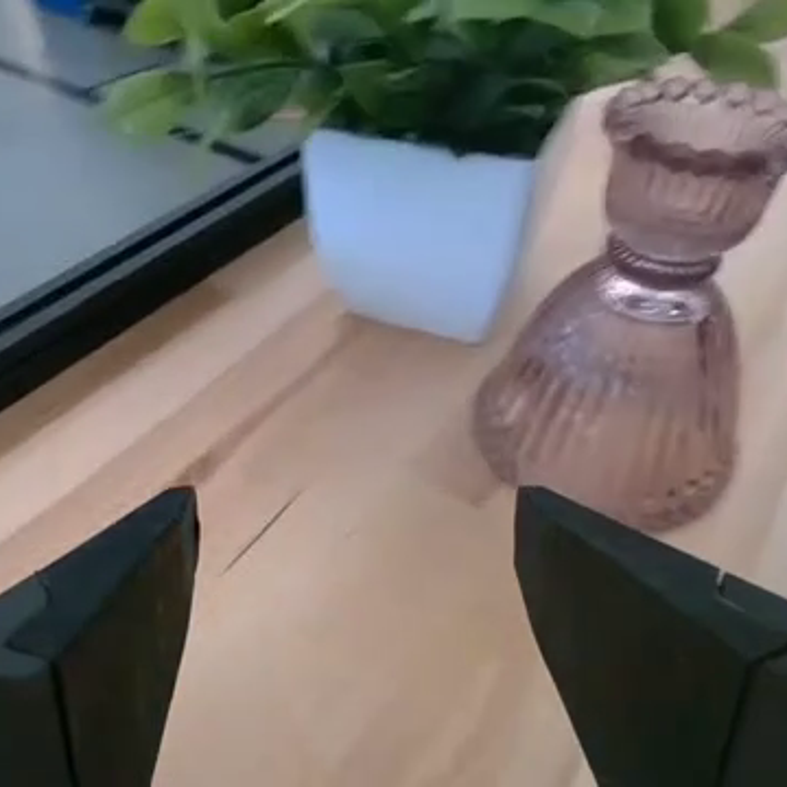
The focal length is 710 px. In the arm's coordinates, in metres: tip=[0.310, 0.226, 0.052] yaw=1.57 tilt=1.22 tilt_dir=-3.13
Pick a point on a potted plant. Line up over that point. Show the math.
Potted plant: pixel (429, 84)
Spot straight below the gripper: (359, 710)
Offset right in the picture ≈ 0.022 m
Offset up in the picture ≈ 0.098 m
Picture right, in the arm's axes = (cos(yaw), sin(yaw)) = (cos(1.57), sin(1.57)) = (0.001, 1.000)
Picture up, in the arm's axes = (-sin(yaw), cos(yaw)) = (-1.000, 0.001)
Move = offset right × picture right + offset up × picture up = 0.022 × (0.001, 1.000) + 0.098 × (-1.000, 0.001) = (-0.098, 0.022) m
New position = tip + move = (0.310, 0.226) + (-0.098, 0.022) = (0.212, 0.248) m
Length of the move = √((-0.098)² + 0.022²) = 0.100 m
Lined up before the move (within 0.02 m)? 0.100 ≥ 0.02, so no
